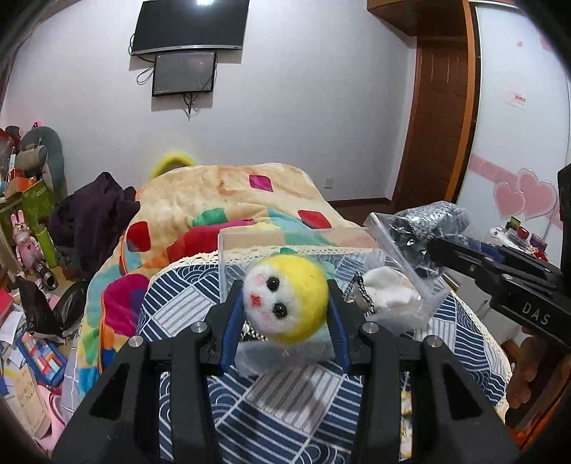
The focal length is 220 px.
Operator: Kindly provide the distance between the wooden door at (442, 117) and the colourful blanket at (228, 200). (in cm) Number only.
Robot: 201.6
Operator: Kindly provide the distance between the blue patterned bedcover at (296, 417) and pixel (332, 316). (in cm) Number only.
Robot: 13.9
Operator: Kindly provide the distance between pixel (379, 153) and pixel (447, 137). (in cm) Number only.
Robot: 73.9
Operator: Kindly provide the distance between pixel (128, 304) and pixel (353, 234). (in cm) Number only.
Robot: 46.8
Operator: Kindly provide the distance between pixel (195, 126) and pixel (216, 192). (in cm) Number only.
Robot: 87.6
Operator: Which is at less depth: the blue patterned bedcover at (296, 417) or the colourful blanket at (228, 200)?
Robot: blue patterned bedcover
